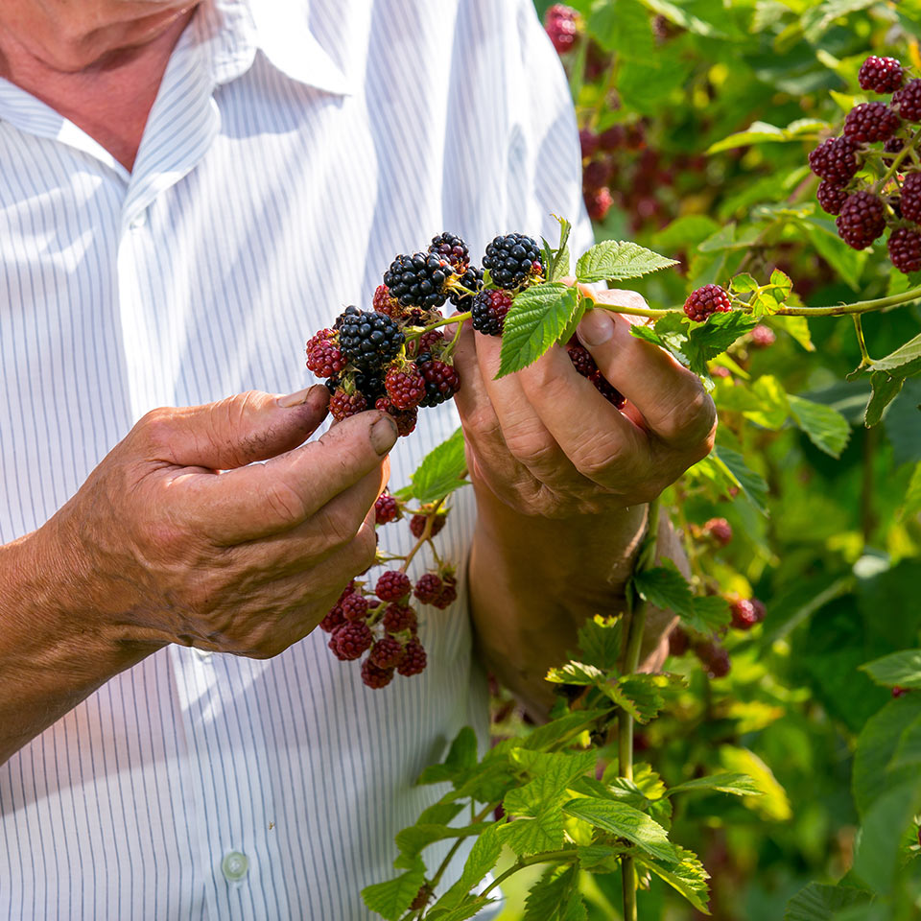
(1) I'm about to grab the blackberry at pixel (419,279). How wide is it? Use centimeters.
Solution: 2.1
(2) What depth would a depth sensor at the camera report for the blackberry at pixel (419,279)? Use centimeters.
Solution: 49.8
